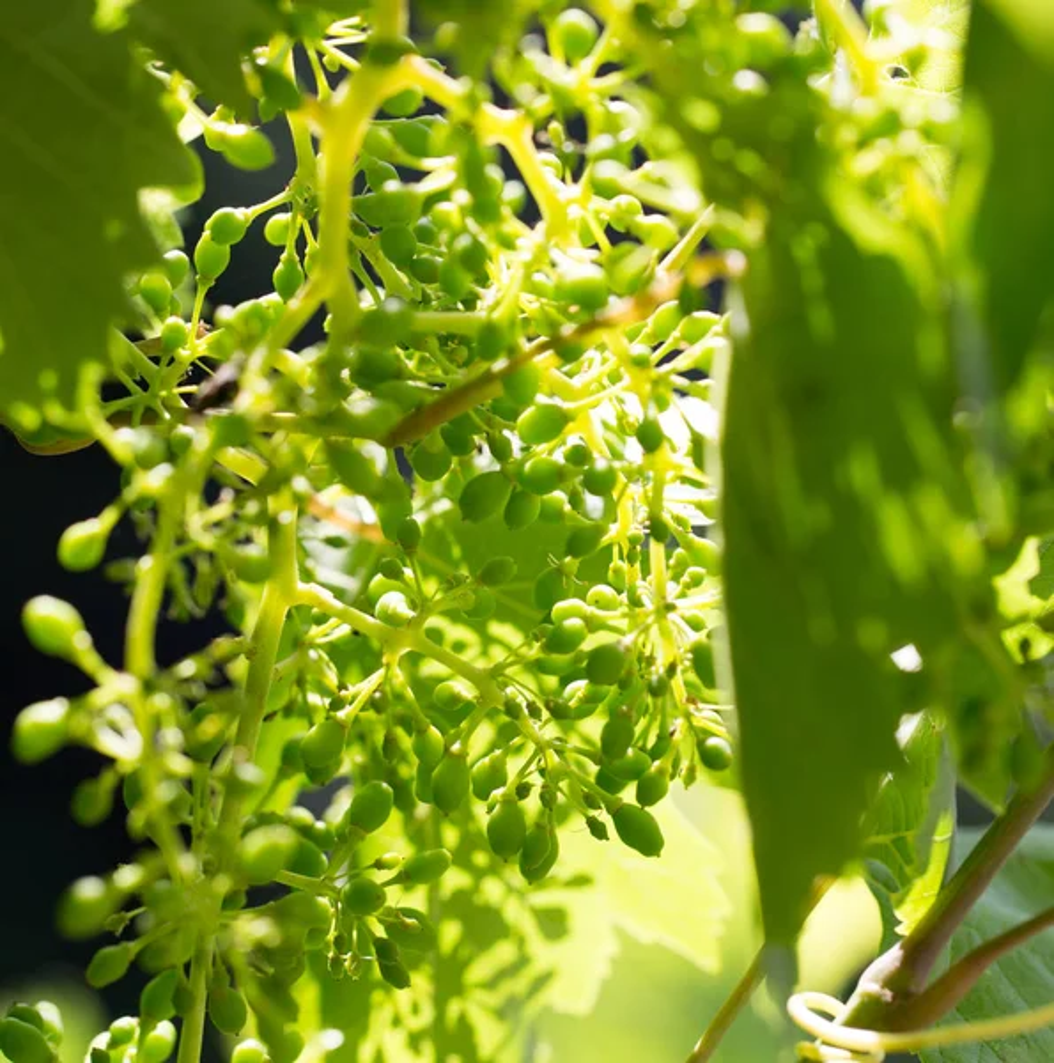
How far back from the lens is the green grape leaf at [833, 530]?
0.161 meters
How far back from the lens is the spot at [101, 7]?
0.212 meters
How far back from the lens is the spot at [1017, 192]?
0.159 meters
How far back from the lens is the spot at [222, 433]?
0.195 meters
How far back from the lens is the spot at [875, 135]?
0.170 meters
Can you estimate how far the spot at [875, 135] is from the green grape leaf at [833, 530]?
0.034 meters
